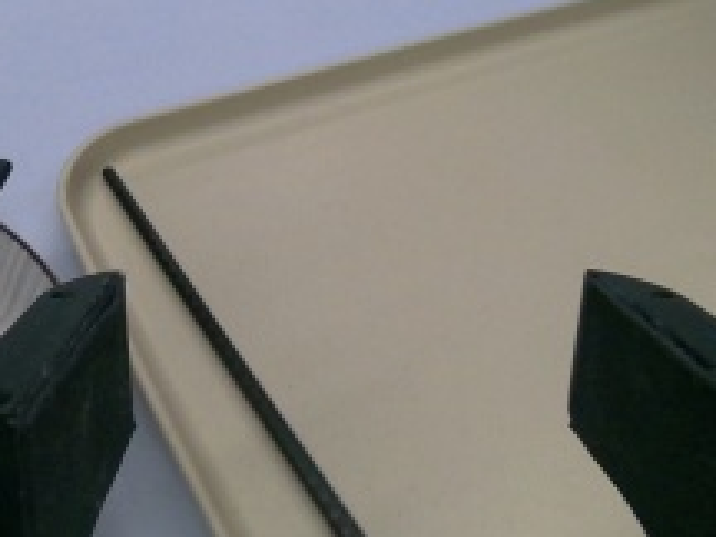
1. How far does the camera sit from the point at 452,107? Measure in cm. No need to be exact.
Estimated at 29 centimeters.
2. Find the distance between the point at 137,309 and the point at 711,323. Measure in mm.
153 millimeters or so.
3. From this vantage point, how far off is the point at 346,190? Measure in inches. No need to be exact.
Estimated at 10 inches.
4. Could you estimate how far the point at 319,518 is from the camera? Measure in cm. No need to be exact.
The depth is 17 centimeters.
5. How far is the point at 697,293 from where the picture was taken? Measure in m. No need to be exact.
0.24 meters.
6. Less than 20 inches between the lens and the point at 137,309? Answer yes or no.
Yes.
